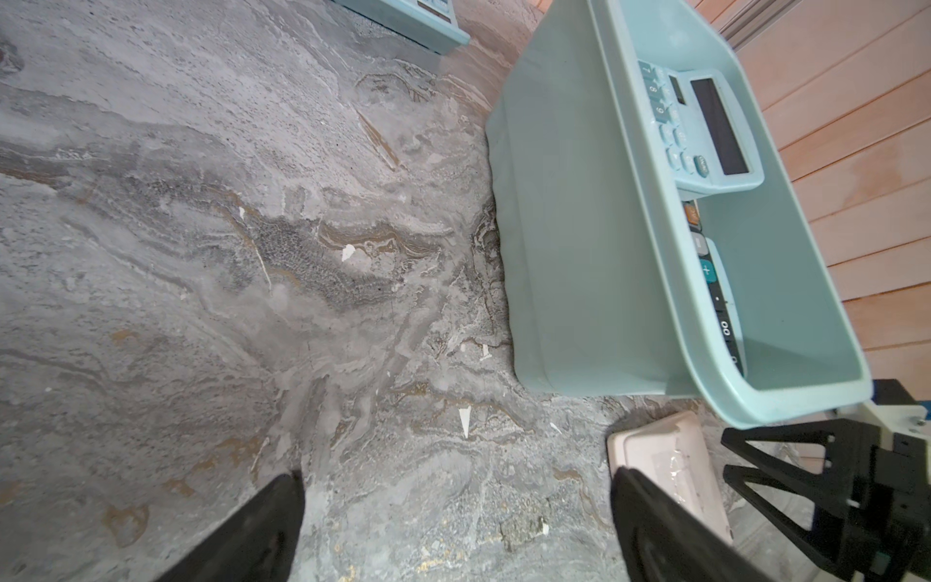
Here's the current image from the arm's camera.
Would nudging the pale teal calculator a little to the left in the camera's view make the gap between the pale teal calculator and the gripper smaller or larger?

smaller

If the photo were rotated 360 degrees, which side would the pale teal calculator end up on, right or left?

right

